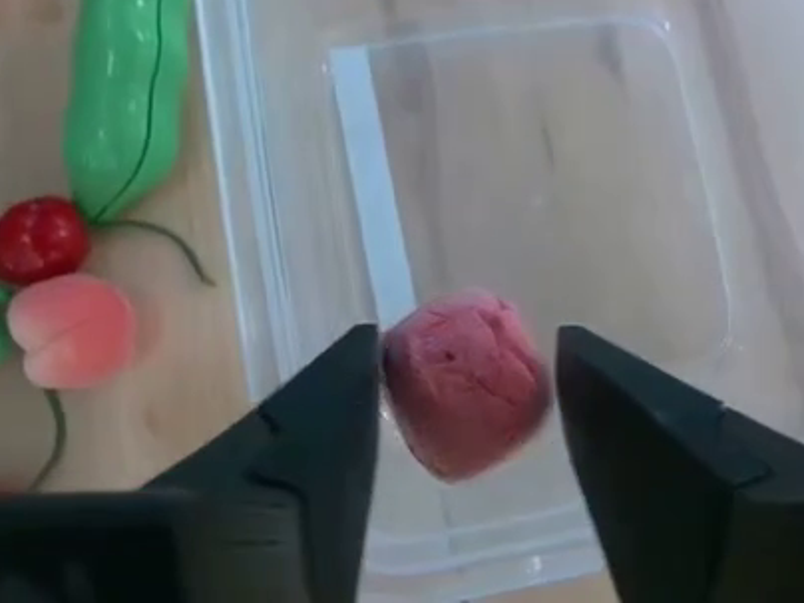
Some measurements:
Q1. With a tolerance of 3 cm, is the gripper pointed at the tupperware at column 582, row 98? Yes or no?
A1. no

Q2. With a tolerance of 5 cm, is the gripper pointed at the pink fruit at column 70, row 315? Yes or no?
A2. no

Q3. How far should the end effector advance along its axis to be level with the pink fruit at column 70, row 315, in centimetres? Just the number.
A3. 5.2

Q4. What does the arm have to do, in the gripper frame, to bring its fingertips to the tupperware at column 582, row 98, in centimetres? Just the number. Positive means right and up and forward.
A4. (4.1, 2.7, 12.0)

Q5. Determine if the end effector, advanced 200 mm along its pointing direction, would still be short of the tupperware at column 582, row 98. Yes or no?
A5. no

